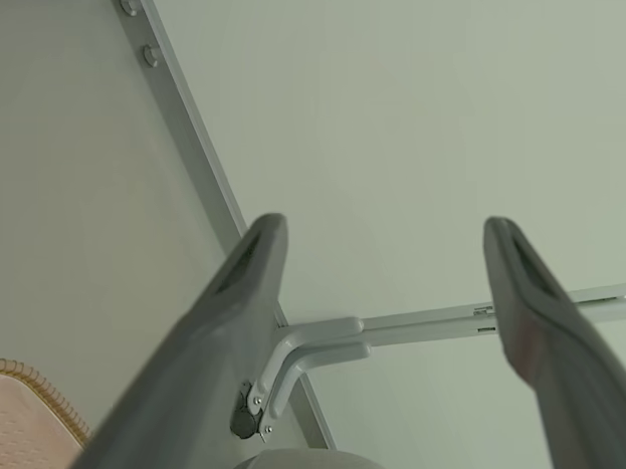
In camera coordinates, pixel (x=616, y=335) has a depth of 35.4 in.
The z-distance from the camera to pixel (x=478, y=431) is 43.2 in.
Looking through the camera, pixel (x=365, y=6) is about 27.7 in away.
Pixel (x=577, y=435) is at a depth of 2.5 in.
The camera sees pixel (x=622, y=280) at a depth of 33.3 in.
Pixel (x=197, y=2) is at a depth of 29.7 in.
